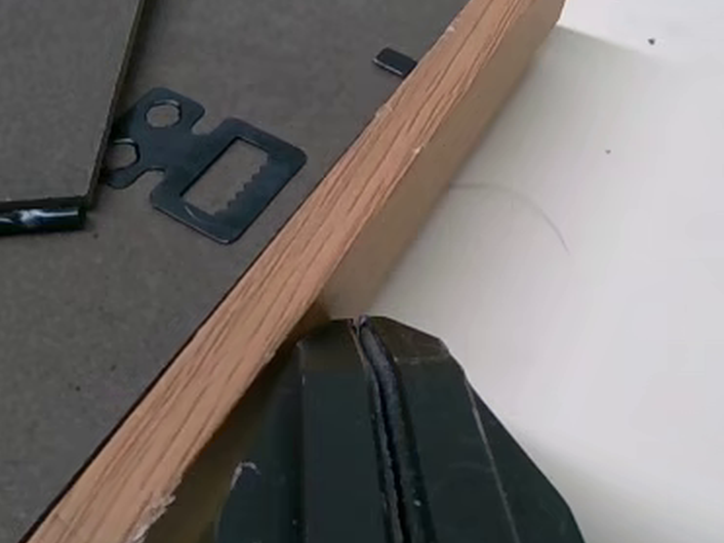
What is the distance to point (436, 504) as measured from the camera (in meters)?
0.06

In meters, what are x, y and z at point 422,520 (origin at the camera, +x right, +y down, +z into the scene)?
(0.005, 0.020, 0.062)

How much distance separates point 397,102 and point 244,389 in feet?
0.18

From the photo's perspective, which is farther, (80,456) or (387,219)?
(387,219)

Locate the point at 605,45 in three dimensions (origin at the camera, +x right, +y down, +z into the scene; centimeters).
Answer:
(5.2, -4.8, 17.0)

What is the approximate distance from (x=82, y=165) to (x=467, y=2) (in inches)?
2.82

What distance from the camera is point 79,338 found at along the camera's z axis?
0.09 m

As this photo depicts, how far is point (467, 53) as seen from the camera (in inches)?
4.97

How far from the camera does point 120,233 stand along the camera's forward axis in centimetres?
10.3

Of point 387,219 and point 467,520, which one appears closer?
point 467,520

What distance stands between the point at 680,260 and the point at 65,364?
0.337 feet

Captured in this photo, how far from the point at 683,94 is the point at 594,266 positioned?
0.167 feet

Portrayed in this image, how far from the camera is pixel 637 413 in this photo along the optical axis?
120 millimetres

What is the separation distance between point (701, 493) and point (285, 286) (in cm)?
6.6

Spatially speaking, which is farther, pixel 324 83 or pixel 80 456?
pixel 324 83

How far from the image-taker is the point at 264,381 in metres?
0.09

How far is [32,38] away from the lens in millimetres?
121

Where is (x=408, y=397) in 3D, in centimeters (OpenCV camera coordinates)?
(0.4, 1.1, 7.1)

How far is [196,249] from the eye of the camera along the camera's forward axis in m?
0.10

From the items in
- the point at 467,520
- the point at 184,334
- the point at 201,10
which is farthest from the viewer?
the point at 201,10

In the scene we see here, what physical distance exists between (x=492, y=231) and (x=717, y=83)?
0.06 meters

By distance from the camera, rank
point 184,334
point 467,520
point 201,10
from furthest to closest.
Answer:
point 201,10 → point 184,334 → point 467,520

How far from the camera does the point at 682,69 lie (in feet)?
0.55
